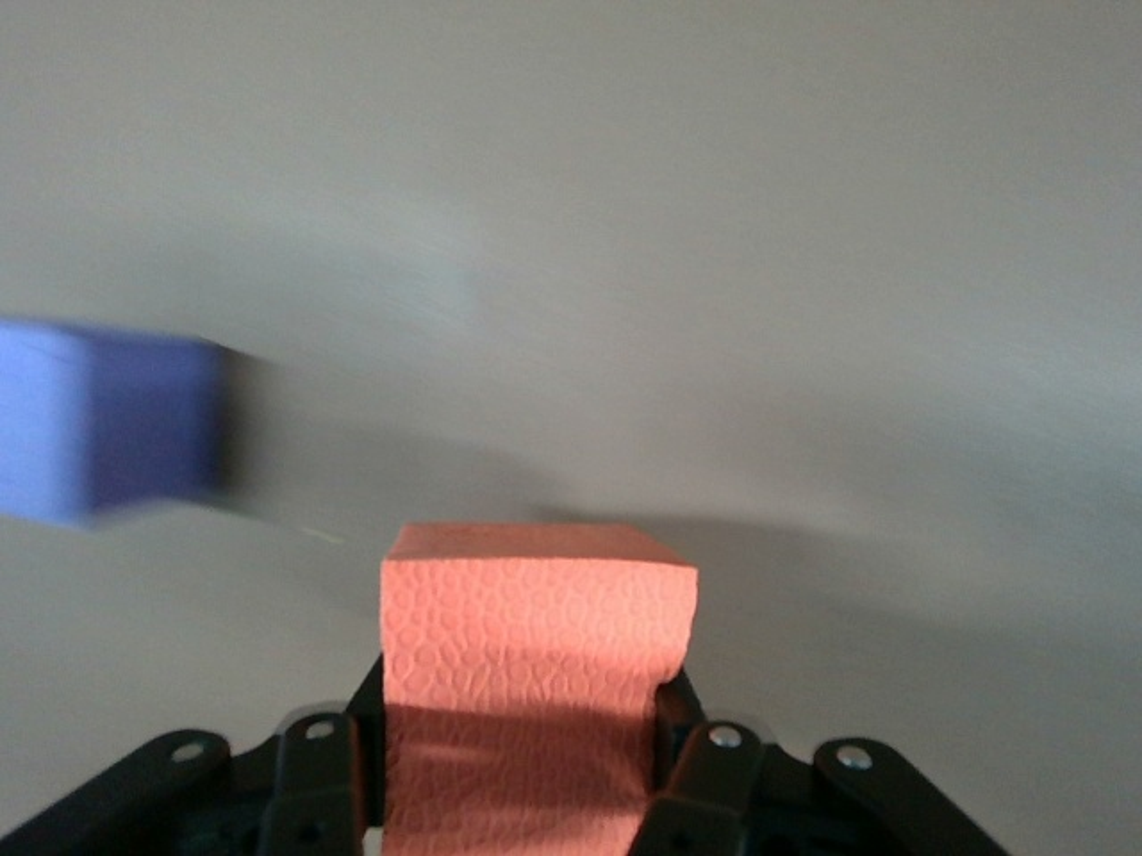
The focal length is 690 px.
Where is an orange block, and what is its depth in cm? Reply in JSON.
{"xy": [532, 637], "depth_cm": 12.8}
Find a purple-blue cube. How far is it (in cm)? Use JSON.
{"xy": [109, 411], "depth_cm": 21.1}
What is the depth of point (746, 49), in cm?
20.8
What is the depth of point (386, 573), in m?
0.12
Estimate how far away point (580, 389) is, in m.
0.23
